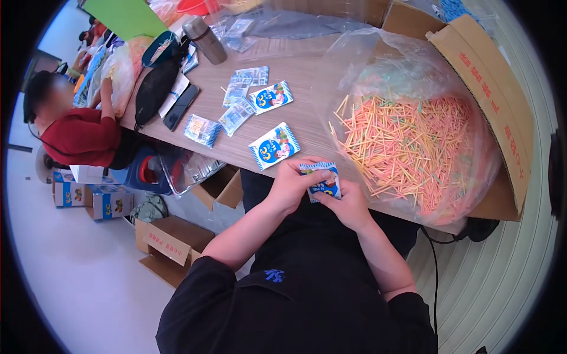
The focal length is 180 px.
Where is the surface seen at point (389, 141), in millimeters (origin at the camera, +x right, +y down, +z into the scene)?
(246, -79, 376)

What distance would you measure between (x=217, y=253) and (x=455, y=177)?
24.05 inches

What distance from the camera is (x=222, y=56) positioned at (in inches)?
17.59

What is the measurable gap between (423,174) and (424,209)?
3.63 inches

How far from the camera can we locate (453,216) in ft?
1.107

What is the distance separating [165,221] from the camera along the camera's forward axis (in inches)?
39.53

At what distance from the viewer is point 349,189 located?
32.6cm

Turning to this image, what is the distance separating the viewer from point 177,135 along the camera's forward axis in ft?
1.615

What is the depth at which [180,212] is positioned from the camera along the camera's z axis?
1.161 meters

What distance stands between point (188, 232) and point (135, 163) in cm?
51.0

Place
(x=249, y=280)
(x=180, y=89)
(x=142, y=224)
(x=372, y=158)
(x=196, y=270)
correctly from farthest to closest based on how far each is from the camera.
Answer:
(x=142, y=224), (x=180, y=89), (x=372, y=158), (x=196, y=270), (x=249, y=280)

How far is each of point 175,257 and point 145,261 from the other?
325 mm

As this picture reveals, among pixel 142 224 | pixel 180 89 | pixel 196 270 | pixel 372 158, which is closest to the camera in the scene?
pixel 196 270

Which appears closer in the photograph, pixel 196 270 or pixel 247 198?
pixel 196 270

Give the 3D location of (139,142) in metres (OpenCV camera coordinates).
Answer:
(-0.696, -0.154, 0.655)

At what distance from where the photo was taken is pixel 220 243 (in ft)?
1.124

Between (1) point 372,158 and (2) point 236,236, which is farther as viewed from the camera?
(1) point 372,158

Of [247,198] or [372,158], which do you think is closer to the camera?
[372,158]

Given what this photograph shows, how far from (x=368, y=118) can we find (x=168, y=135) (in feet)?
1.939

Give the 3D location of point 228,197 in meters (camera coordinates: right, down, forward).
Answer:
(-0.271, 0.105, 0.839)

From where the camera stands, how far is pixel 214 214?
1.115m

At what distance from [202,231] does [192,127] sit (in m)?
0.777

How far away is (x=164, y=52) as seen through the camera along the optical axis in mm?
448
